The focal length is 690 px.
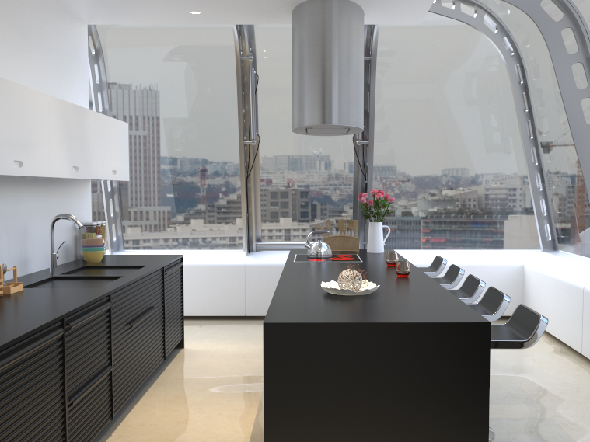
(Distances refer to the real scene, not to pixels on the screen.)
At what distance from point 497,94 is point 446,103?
0.56 m

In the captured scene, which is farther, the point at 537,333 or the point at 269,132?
the point at 269,132

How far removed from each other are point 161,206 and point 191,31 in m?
2.00

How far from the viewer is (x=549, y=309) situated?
6592mm

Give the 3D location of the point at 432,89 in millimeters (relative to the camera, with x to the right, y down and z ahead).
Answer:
(1484, -1415, 7417)

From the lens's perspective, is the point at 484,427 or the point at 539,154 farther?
the point at 539,154

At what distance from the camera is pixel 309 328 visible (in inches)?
119

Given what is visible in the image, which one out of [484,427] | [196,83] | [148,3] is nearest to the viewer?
[484,427]

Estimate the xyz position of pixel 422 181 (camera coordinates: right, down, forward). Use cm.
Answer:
(144, -45, 775)

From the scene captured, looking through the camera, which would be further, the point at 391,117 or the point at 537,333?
the point at 391,117

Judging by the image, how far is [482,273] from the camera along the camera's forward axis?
7491 mm

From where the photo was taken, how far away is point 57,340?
323cm

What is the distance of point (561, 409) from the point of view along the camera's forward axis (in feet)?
14.6

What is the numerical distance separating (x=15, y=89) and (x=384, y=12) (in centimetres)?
307

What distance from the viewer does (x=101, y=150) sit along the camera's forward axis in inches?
214

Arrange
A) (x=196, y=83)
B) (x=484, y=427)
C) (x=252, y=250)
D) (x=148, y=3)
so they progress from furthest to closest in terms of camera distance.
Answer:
(x=252, y=250), (x=196, y=83), (x=148, y=3), (x=484, y=427)

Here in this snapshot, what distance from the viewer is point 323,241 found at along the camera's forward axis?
6.06 meters

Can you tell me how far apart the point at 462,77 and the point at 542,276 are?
7.45ft

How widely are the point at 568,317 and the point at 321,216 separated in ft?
9.78

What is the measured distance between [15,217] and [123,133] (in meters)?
1.62

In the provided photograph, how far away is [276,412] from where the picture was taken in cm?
306

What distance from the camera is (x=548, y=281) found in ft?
21.7

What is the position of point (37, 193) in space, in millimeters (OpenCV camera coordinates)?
(-1858, -196, 5053)
